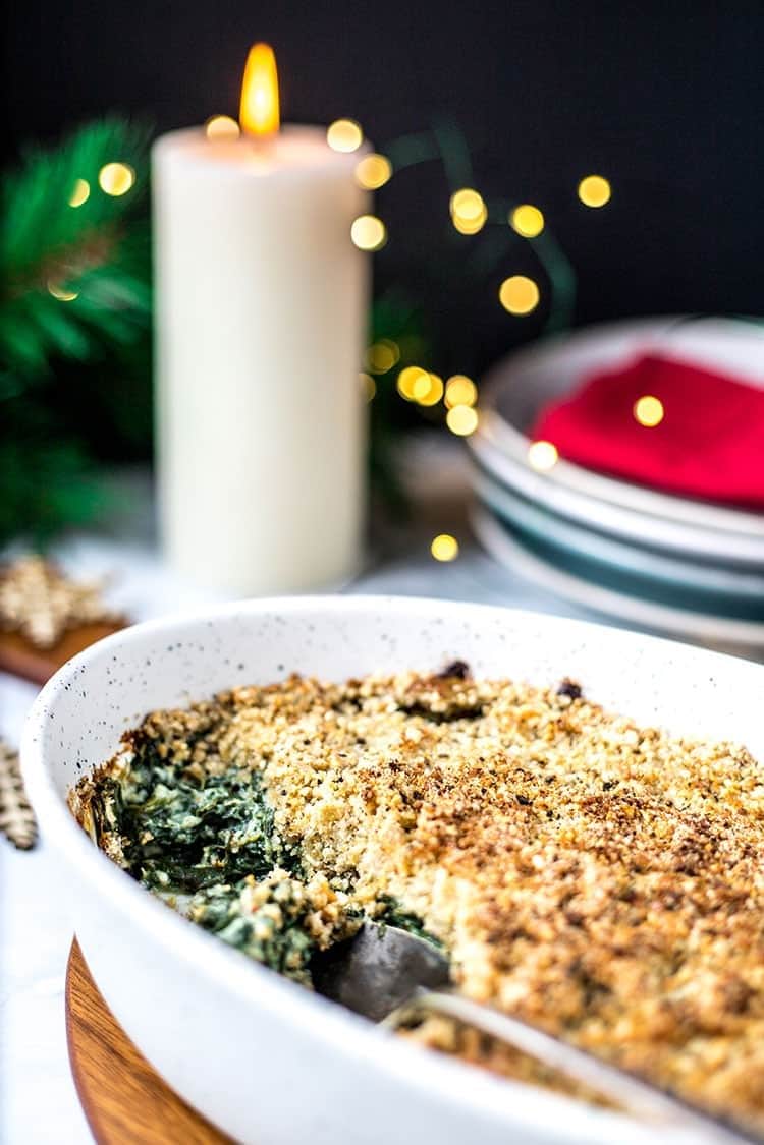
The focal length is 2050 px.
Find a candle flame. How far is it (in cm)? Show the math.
Location: (260, 93)
Edge pixels: (259, 136), (261, 44)
Apparent size = √((261 - 259)² + (136 - 44)²) = 92 px
Real size ≈ 2.9 cm
Distance = focal length × real size / apparent size = 2050 × 2.9 / 92 = 64.6 cm
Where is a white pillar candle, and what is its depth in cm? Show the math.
Location: (260, 357)
Edge pixels: (250, 137), (267, 591)
Apparent size = √((267 - 250)² + (591 - 137)²) = 454 px
Real size ≈ 14.7 cm
Distance = focal length × real size / apparent size = 2050 × 14.7 / 454 = 66.4 cm
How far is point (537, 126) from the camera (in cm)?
78.3
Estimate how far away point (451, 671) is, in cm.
53.3
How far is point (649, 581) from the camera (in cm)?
63.2
